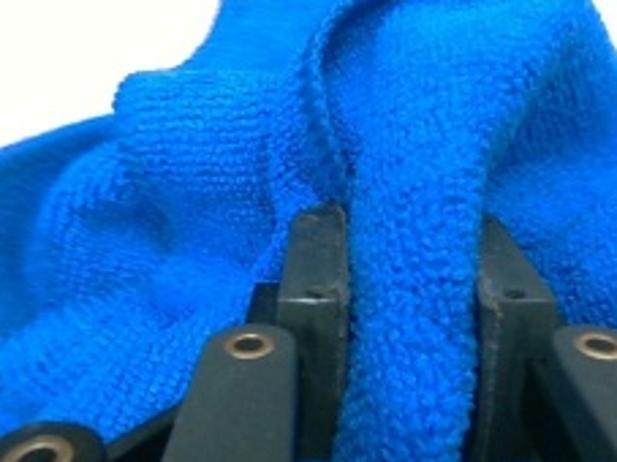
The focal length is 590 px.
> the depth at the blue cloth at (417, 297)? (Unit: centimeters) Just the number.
7.9
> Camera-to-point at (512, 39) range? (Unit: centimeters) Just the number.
9.6
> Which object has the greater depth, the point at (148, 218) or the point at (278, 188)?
point at (148, 218)
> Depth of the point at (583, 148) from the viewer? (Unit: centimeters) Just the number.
11.9
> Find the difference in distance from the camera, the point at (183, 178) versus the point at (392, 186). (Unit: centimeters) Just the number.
2.8
